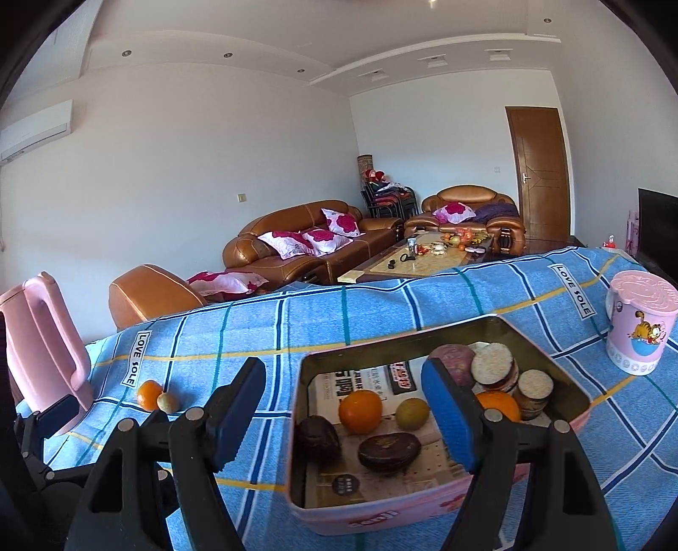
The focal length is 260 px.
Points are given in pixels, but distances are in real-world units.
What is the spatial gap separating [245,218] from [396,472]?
2.830 m

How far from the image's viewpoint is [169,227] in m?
1.921

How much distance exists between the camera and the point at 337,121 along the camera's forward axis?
3685 mm

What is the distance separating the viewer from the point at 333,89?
343.5 cm

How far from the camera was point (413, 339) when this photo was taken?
0.242 metres

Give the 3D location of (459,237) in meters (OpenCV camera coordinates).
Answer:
(0.871, -0.399, 1.754)

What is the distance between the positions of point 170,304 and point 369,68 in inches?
157.22

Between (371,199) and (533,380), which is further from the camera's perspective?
(371,199)

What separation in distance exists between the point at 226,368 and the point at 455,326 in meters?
0.259

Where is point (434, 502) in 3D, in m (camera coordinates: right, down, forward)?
(0.049, 0.112, 0.098)

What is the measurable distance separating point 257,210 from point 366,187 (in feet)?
6.378

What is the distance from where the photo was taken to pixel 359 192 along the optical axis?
13.913ft

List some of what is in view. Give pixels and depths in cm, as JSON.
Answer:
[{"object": "pink rectangular tin", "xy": [417, 506], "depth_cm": 9.8}]

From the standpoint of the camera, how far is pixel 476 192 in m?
3.170

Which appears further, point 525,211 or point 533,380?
point 525,211

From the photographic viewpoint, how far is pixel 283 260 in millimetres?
2128

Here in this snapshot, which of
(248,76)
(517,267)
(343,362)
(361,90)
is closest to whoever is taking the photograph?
(343,362)

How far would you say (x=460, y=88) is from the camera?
287.7 cm
